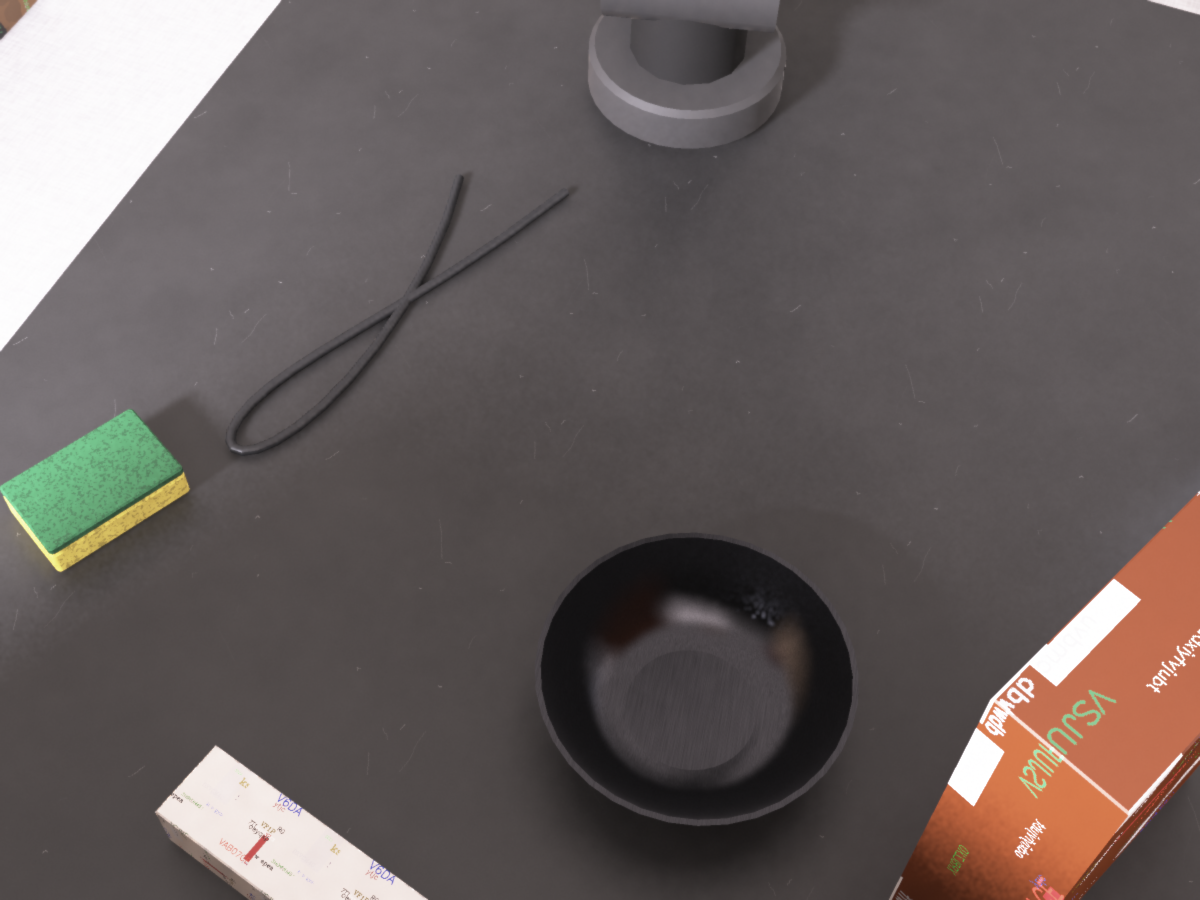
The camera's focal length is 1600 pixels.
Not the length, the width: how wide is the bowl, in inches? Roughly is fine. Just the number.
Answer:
6
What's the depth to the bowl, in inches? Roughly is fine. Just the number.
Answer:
34
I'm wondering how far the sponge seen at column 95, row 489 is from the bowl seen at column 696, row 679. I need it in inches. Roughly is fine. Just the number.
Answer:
14
